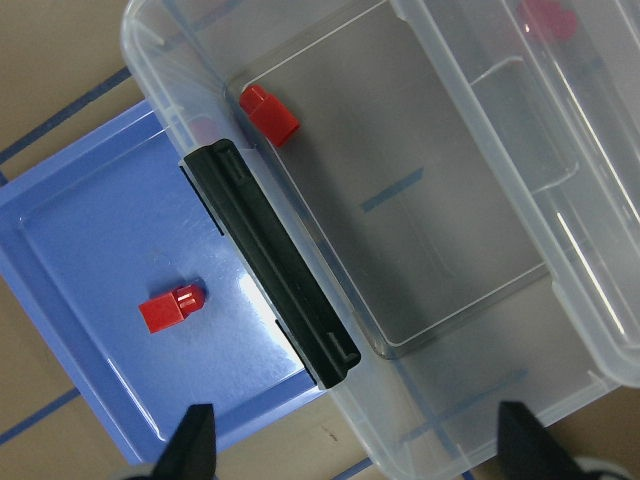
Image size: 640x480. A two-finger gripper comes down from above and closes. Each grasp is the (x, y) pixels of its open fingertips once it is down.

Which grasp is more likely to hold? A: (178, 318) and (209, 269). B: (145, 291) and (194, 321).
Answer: B

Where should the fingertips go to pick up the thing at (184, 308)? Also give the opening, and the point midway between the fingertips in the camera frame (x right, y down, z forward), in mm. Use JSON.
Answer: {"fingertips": [[167, 279], [189, 326]], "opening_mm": 53, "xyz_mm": [-150, 65, 475]}

